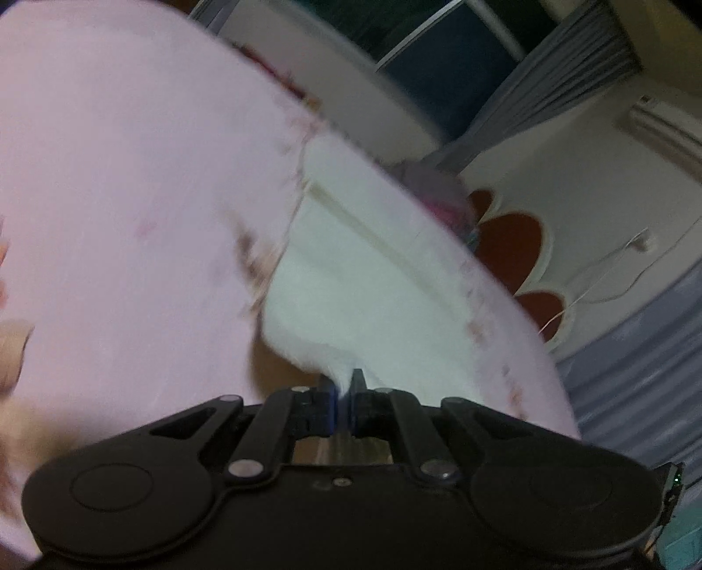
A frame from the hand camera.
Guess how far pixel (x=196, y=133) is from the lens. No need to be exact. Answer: Pixel (x=196, y=133) sits about 29 centimeters away.
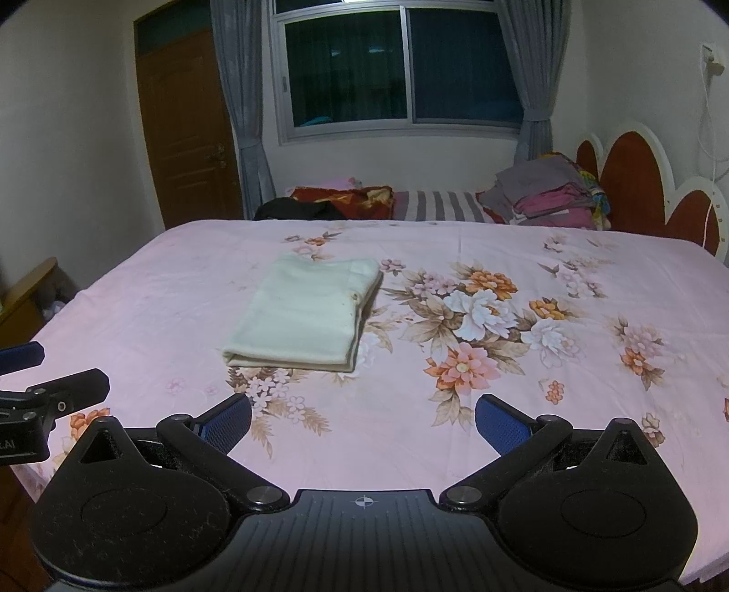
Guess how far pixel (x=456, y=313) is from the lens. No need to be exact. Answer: Pixel (x=456, y=313) sits about 52 centimeters away.
